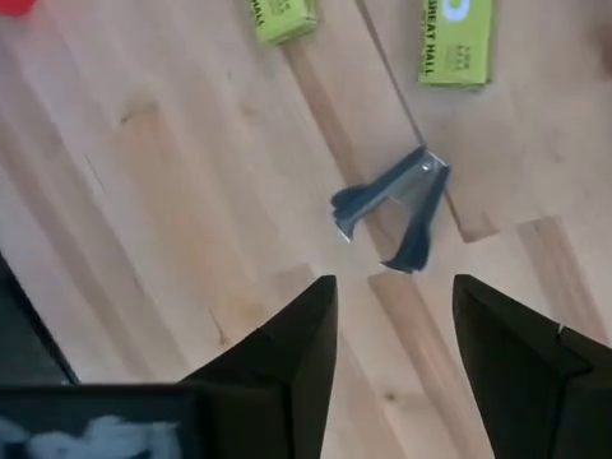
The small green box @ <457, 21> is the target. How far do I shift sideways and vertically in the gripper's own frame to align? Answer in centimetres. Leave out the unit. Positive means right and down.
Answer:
(2.5, -7.5)
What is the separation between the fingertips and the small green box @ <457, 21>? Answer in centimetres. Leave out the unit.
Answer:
11.5
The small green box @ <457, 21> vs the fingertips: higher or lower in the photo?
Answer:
higher
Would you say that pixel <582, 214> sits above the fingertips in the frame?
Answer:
yes
